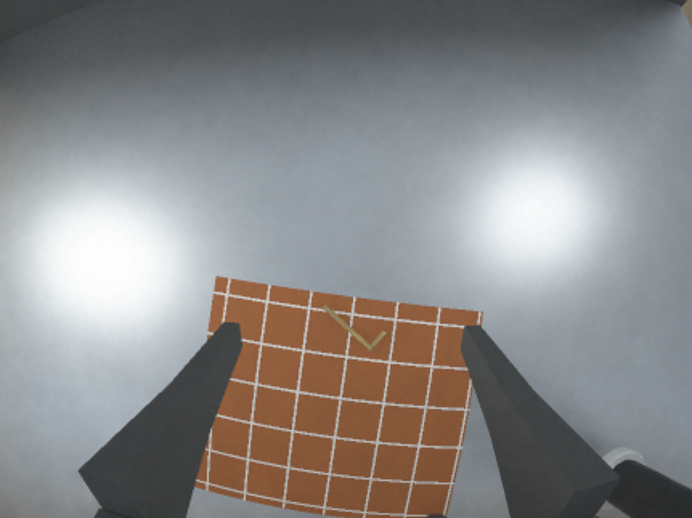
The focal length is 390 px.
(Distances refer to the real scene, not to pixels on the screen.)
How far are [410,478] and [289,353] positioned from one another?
206 millimetres

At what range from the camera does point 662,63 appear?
0.46 meters

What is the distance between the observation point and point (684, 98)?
0.45 m

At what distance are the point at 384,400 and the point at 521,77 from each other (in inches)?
18.02

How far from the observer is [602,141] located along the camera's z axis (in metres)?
0.45

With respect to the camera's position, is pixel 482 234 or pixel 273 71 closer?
pixel 482 234

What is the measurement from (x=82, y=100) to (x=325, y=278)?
47.1cm

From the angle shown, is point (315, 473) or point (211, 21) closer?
point (315, 473)

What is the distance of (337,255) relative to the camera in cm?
43.2

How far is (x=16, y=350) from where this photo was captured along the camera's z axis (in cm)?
42.2

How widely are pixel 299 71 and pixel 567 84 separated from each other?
1.268 feet

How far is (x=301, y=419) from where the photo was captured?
16.14 inches

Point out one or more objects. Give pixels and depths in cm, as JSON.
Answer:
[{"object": "hex key", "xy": [357, 335], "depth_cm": 41.6}]

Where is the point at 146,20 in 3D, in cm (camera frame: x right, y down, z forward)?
(-32.7, -38.3, 48.3)

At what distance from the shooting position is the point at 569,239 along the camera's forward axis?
1.409ft

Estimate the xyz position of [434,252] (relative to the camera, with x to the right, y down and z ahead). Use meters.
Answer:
(0.100, -0.007, 0.431)

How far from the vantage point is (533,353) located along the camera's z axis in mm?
414
